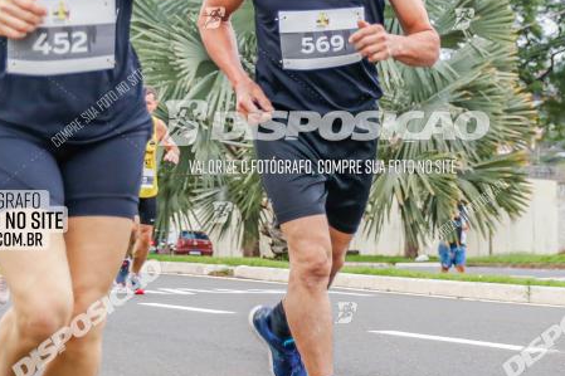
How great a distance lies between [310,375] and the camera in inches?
186

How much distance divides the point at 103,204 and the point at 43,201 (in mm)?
190

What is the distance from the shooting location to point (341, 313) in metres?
11.4

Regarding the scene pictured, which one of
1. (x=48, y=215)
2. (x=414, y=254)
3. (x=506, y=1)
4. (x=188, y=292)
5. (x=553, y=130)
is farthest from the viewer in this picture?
(x=553, y=130)

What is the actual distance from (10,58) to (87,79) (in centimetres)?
22

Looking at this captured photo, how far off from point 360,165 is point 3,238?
1.86 metres

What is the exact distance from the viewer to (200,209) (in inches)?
784

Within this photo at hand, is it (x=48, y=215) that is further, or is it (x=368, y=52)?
(x=368, y=52)

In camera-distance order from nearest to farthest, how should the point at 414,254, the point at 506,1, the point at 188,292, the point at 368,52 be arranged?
the point at 368,52 → the point at 188,292 → the point at 506,1 → the point at 414,254

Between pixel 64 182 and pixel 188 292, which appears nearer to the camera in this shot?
pixel 64 182

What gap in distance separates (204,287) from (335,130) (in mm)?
11615

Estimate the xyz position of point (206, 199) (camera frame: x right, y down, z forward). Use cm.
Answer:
(-117, 17, 1980)

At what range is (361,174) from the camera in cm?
506

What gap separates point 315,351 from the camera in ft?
15.6

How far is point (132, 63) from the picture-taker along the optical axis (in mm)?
3777

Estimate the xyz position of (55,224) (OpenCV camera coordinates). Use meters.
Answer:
(-0.64, 0.10, 3.63)

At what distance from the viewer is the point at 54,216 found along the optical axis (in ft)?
11.9

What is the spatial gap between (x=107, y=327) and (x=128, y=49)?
21.6 ft

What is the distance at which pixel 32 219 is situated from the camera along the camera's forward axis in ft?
11.6

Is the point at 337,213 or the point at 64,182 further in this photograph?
the point at 337,213

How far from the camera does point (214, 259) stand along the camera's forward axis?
22060mm

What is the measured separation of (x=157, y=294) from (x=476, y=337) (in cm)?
582

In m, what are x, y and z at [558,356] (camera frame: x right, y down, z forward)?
(1.70, 1.04, 7.82)
